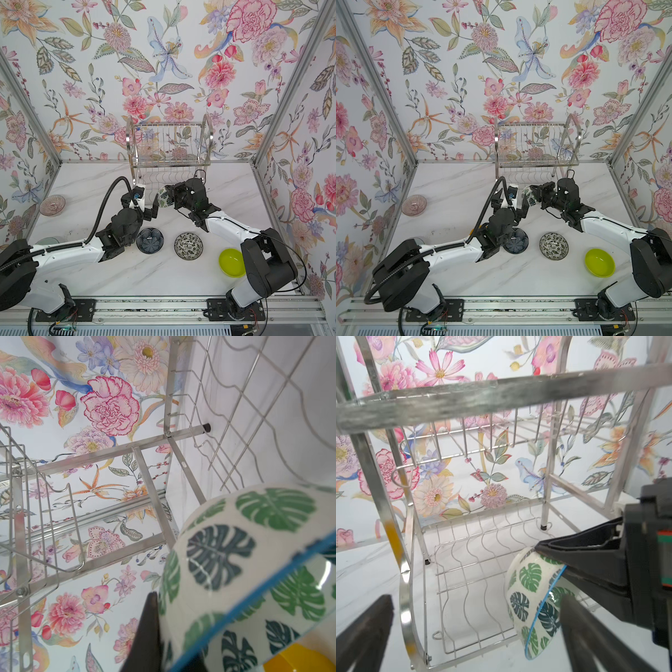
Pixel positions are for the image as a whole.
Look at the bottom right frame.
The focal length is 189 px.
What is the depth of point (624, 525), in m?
0.107
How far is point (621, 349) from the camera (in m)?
0.498
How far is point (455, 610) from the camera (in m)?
0.344
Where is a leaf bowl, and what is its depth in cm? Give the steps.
Position in the image: (527, 591)
Endpoints: (517, 633), (553, 560)
Size in pixels = sqrt((553 - 517)^2 + (633 - 560)^2) = 81 px
Real size: about 6.6 cm
Distance = focal length * real size / size in pixels = 189 * 6.6 / 81 = 15.4 cm
